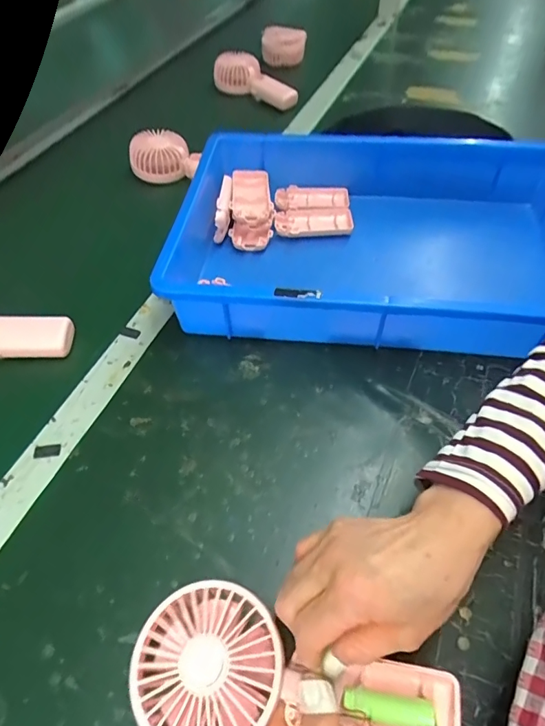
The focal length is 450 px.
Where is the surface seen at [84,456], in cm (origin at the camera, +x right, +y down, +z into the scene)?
(-16.6, 8.3, 40.3)

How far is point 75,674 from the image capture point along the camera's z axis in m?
0.31

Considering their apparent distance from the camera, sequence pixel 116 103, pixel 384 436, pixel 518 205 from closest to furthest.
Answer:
pixel 384 436 < pixel 518 205 < pixel 116 103

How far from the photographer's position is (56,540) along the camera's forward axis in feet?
1.19

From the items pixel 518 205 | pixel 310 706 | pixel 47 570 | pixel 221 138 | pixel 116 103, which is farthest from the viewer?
pixel 116 103

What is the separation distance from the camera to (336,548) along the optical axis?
263mm

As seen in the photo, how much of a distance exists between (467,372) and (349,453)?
0.15 metres

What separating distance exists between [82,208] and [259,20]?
508 millimetres

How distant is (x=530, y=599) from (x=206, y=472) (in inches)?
10.30

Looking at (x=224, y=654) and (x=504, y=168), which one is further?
(x=504, y=168)

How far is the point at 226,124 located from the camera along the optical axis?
90.1cm

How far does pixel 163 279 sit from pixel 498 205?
1.597ft

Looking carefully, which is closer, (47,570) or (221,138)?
(47,570)

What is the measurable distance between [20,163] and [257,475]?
0.65 metres

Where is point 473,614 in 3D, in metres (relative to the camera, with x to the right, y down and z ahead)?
(0.142, 0.178, 0.321)

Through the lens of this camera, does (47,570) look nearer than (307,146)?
Yes

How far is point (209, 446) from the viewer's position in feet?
1.33

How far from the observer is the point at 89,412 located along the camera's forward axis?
0.43m

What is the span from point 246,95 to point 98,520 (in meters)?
0.81

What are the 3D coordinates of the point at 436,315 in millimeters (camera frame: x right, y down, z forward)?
(144, -41, 400)

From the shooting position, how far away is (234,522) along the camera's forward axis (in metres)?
0.37

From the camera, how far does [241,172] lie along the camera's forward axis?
1.943ft

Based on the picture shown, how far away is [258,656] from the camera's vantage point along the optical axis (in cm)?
26.5
